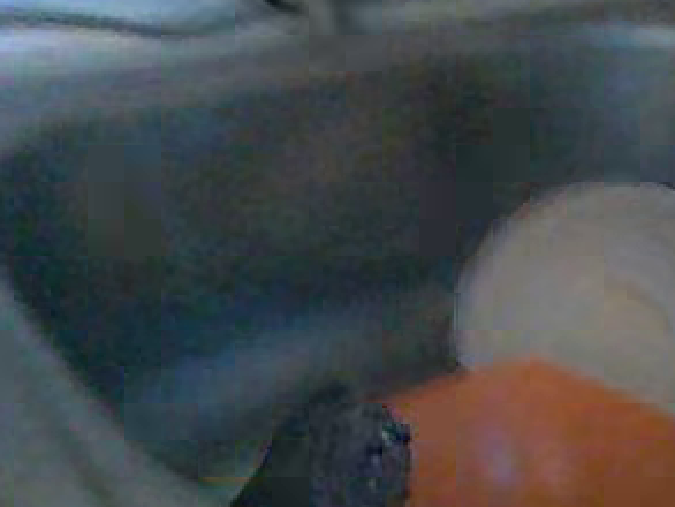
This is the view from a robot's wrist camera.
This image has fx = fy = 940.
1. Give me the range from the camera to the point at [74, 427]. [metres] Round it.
0.23 metres
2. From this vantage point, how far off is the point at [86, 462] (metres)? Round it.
0.22 metres
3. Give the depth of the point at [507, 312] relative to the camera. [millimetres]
508 millimetres
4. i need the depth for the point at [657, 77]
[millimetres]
592 millimetres
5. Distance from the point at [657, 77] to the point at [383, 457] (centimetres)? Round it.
56 centimetres
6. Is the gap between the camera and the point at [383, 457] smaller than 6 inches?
Yes
